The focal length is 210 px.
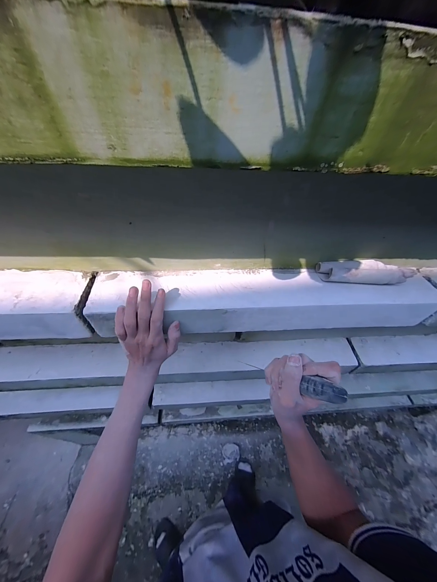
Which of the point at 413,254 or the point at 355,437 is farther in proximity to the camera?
the point at 355,437

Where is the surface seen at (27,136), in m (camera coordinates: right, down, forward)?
(-0.131, -0.106, 0.143)

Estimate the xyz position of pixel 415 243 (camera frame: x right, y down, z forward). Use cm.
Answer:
(34.4, -8.3, 36.3)

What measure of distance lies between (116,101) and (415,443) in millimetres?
2093

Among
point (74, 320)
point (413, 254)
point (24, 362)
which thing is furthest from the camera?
point (24, 362)

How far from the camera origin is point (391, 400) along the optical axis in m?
1.066

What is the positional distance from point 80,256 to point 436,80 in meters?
0.427

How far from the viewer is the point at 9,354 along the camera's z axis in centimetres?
53.8

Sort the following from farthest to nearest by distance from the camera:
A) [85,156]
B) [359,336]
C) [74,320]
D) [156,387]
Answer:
[156,387]
[359,336]
[74,320]
[85,156]

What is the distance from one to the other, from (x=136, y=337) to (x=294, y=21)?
13.70 inches

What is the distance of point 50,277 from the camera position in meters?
0.349

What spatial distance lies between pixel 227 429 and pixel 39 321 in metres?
1.355

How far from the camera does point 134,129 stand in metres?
0.144

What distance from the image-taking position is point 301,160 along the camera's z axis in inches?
6.50

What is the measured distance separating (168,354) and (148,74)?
13.21 inches

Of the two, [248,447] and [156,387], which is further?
[248,447]

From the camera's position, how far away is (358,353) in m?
0.595

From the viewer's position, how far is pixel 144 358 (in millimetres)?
349

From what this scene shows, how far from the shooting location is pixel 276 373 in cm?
29.2

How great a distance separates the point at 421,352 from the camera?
62.7 centimetres

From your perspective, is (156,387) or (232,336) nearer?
(232,336)

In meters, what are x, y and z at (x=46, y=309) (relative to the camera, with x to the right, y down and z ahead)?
(-0.257, 0.028, 0.312)

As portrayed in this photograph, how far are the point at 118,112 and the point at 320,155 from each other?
14.8cm
